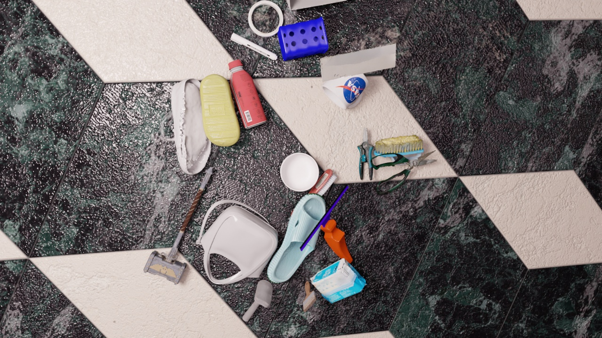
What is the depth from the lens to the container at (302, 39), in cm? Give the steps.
Edge pixels: (279, 44), (326, 34)
Actual span across the line of sight ~ 12.5 cm
Span in the image = sqrt((326 - 279)**2 + (44 - 34)**2) = 48 px
Focal length ~ 430 px
Distance = focal length * actual span / span in the image = 430 * 12.5 / 48 = 112.0 cm
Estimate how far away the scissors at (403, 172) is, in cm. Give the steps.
Edge pixels: (375, 189), (434, 151)
Actual span across the line of sight ~ 19.8 cm
Span in the image = sqrt((434 - 375)**2 + (189 - 151)**2) = 70 px
Distance = focal length * actual span / span in the image = 430 * 19.8 / 70 = 121.6 cm
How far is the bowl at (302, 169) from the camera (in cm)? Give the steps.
Edge pixels: (279, 172), (319, 172)
Actual span across the line of sight ~ 10.8 cm
Span in the image = 319 - 279 = 40 px
Distance = focal length * actual span / span in the image = 430 * 10.8 / 40 = 116.1 cm
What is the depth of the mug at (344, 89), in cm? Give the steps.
Edge pixels: (322, 84), (367, 84)
Actual span across the line of sight ~ 12.1 cm
Span in the image = 367 - 322 = 45 px
Distance = focal length * actual span / span in the image = 430 * 12.1 / 45 = 115.6 cm
